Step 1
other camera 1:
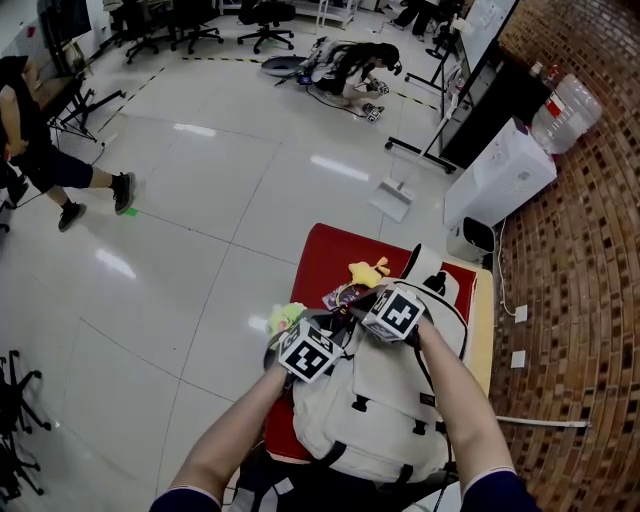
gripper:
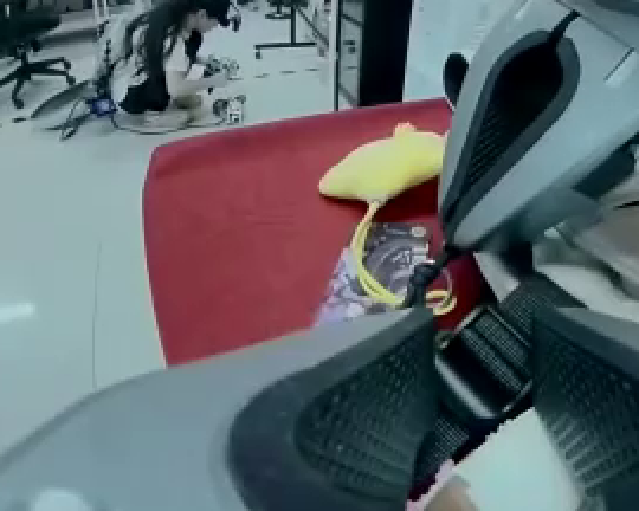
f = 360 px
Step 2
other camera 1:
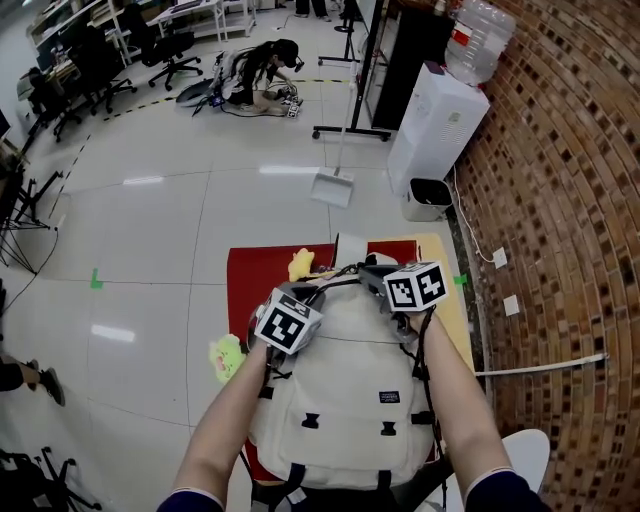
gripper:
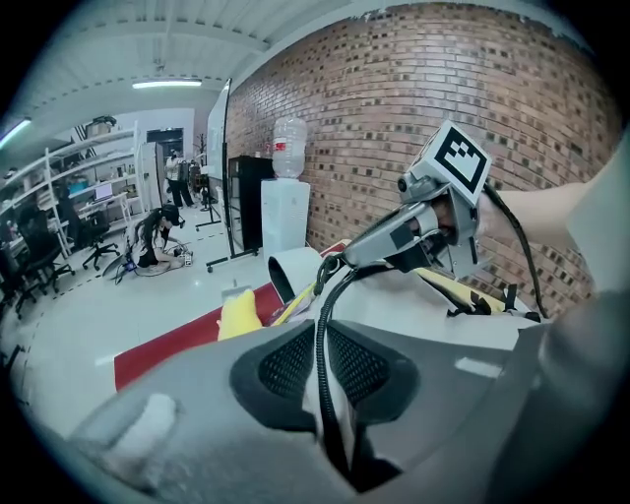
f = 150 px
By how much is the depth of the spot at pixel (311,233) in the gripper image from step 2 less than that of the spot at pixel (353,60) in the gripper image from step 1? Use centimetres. 24.5 centimetres
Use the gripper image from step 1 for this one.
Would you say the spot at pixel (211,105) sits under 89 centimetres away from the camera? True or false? False
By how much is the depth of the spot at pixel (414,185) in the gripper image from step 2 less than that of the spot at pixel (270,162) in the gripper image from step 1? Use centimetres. 13.6 centimetres
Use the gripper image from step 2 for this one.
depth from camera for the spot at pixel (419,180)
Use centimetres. Approx. 13.9 centimetres
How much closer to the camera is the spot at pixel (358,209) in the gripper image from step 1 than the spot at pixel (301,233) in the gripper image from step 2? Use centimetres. 102.3 centimetres
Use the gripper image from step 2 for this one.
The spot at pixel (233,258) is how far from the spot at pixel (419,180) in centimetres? Approx. 164.5 centimetres
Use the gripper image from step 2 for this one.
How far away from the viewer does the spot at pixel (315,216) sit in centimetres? Approx. 134.9 centimetres
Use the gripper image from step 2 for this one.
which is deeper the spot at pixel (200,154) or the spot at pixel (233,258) The spot at pixel (200,154)
